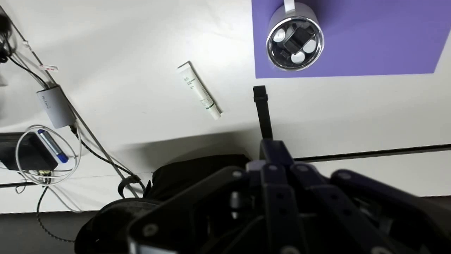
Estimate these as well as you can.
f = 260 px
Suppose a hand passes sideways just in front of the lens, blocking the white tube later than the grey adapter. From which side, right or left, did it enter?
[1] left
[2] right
1
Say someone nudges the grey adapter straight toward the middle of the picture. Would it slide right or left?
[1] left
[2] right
2
